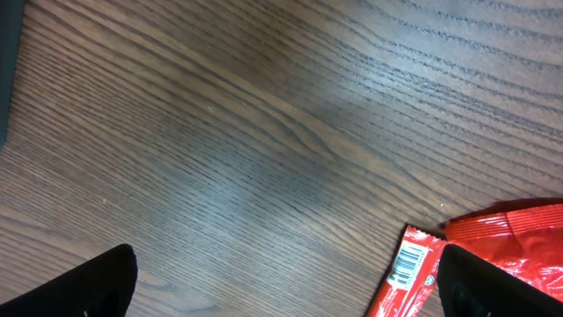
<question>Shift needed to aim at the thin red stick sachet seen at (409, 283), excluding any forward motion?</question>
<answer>right by 86 mm / down by 87 mm</answer>
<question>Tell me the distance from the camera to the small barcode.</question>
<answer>~186 mm</answer>
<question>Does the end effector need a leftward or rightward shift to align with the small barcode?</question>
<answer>right</answer>
